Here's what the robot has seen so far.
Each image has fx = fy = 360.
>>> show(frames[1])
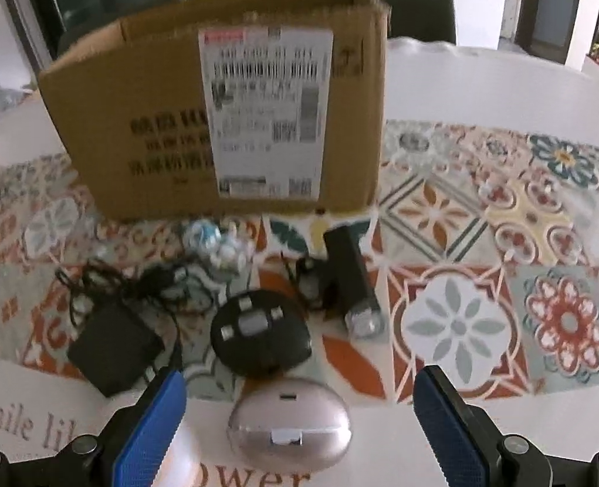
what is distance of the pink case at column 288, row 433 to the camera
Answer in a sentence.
The distance from the camera to the pink case at column 288, row 433 is 152 mm.

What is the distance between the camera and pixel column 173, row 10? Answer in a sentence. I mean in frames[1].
Pixel column 173, row 10 lies at roughly 271 mm from the camera.

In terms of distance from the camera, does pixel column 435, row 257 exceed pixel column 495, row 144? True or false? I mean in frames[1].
False.

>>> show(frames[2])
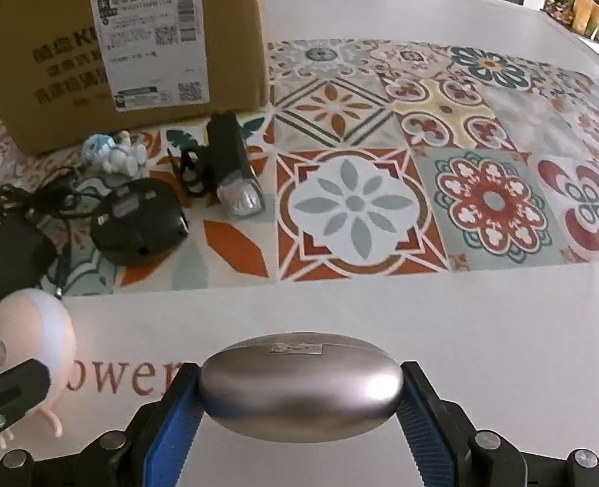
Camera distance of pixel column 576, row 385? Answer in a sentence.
The camera sees pixel column 576, row 385 at a depth of 136 mm.

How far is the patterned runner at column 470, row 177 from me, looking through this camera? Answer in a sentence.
The distance from the camera to the patterned runner at column 470, row 177 is 218 mm.

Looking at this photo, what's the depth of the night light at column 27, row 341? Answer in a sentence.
The night light at column 27, row 341 has a depth from the camera of 131 mm.

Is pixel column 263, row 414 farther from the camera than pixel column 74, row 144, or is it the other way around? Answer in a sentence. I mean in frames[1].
Looking at pixel column 263, row 414 and pixel column 74, row 144, the one further back is pixel column 74, row 144.

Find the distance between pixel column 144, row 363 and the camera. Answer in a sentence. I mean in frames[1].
The z-distance from the camera to pixel column 144, row 363 is 201 mm.

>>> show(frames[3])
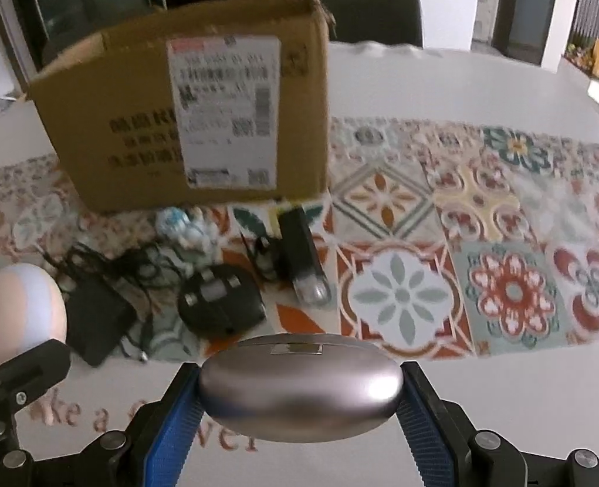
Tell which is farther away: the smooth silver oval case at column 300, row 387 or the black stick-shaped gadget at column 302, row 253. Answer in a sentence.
Of the smooth silver oval case at column 300, row 387 and the black stick-shaped gadget at column 302, row 253, the camera is farther from the black stick-shaped gadget.

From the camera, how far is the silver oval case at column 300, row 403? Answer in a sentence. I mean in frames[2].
Looking through the camera, the silver oval case at column 300, row 403 is about 89 mm away.

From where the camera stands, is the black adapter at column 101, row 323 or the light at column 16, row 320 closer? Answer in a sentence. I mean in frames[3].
Comparing the black adapter at column 101, row 323 with the light at column 16, row 320, the nearer to the camera is the light.

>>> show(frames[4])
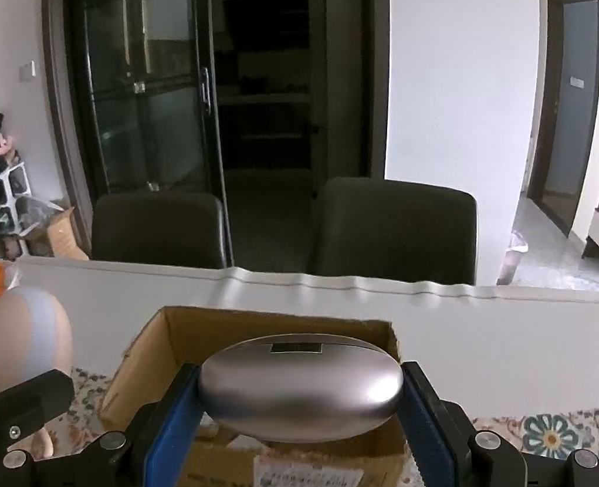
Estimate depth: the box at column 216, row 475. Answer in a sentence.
The distance between the lens and the box at column 216, row 475 is 229 mm.

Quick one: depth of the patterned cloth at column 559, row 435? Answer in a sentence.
The depth of the patterned cloth at column 559, row 435 is 323 mm.

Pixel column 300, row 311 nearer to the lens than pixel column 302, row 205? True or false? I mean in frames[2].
True.

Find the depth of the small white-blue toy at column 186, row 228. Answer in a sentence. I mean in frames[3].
The picture puts the small white-blue toy at column 186, row 228 at a depth of 273 mm.

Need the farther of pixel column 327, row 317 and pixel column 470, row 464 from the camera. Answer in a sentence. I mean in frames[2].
Measured from the camera, the farther of pixel column 327, row 317 and pixel column 470, row 464 is pixel column 327, row 317.

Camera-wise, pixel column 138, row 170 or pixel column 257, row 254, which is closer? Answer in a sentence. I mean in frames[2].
The nearer to the camera, of pixel column 138, row 170 and pixel column 257, row 254, is pixel column 257, row 254.

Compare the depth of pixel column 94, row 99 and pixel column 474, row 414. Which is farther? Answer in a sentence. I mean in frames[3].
Given pixel column 94, row 99 and pixel column 474, row 414, the farther one from the lens is pixel column 94, row 99.

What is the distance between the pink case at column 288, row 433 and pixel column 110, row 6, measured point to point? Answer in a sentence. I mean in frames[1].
The Euclidean distance from the pink case at column 288, row 433 to pixel column 110, row 6 measures 1852 mm.

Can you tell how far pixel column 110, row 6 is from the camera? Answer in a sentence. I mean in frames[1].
Looking through the camera, pixel column 110, row 6 is about 1250 mm away.

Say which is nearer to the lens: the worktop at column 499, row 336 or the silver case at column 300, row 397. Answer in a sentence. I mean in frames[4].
The nearer to the camera, of the worktop at column 499, row 336 and the silver case at column 300, row 397, is the silver case.

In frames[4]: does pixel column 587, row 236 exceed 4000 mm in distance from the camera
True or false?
False.

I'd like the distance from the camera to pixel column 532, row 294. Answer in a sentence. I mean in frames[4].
The picture puts pixel column 532, row 294 at a depth of 587 mm.

